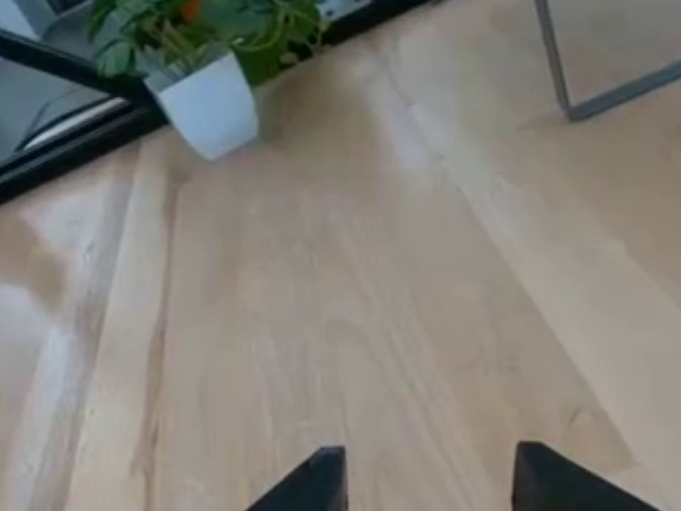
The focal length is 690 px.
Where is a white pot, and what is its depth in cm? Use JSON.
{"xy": [206, 102], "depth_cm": 52.7}
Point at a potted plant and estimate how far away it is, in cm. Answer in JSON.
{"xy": [200, 32], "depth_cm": 51.0}
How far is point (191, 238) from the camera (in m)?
0.477
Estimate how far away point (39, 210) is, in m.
0.650
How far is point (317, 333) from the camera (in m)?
0.345
